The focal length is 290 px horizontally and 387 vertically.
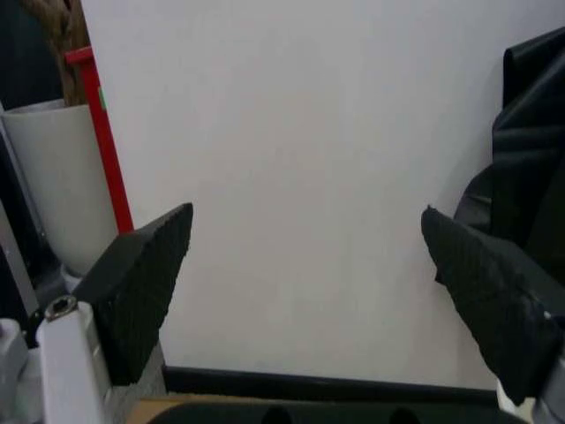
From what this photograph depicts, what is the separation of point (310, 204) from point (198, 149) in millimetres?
198

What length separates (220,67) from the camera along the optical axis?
0.434 metres

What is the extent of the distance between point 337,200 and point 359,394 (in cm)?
27.9

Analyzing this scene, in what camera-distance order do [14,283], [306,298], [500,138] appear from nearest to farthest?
[500,138] → [306,298] → [14,283]

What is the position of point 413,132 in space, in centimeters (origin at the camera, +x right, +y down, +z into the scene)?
(18.7, -8.6, 40.4)

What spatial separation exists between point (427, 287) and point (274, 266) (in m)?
0.252

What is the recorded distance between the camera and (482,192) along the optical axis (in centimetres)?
40.4

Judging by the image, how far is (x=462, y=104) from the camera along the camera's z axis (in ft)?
1.258

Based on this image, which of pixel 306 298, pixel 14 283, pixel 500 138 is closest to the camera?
pixel 500 138

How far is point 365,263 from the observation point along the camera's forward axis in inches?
18.39

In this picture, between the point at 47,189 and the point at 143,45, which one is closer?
the point at 143,45

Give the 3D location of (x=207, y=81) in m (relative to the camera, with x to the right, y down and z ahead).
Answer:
(-0.116, -0.153, 0.444)

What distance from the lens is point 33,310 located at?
80.0 cm

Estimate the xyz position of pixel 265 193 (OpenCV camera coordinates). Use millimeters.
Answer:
(-27, -25, 471)

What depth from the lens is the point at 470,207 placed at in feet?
1.352

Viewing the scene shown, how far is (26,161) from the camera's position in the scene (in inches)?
29.45

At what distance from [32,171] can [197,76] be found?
623mm

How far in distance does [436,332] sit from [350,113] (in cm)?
30.6

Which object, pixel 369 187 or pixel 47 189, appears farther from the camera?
pixel 47 189

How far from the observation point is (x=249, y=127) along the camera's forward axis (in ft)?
1.472

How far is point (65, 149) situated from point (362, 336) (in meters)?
0.759

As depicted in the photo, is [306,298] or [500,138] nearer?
[500,138]

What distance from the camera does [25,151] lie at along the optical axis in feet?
2.418
